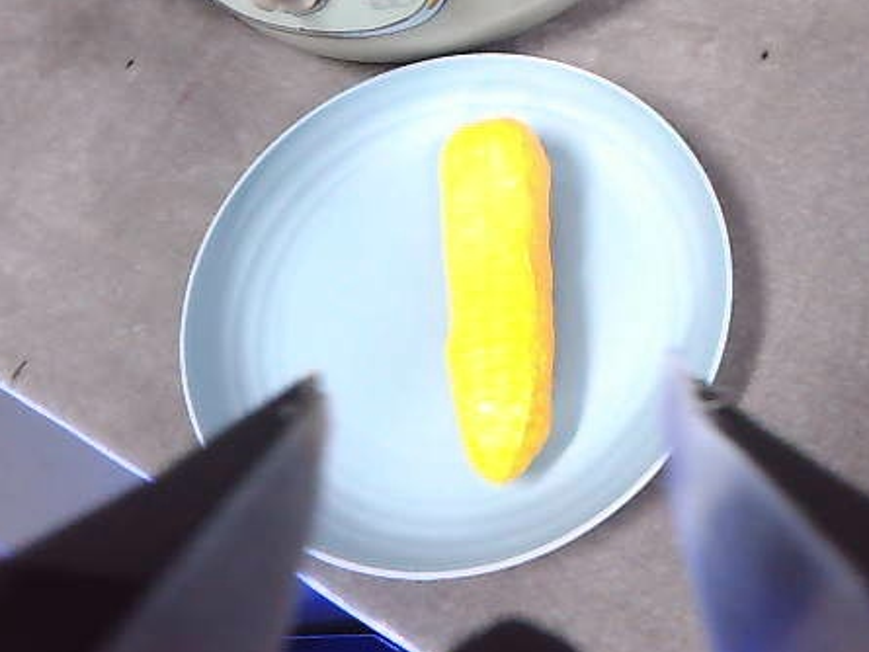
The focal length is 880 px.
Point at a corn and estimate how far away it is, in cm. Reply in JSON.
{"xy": [495, 164], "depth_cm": 31.2}
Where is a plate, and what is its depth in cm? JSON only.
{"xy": [317, 268], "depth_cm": 34.9}
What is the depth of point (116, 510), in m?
0.09
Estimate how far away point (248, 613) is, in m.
0.10
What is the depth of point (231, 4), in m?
0.36
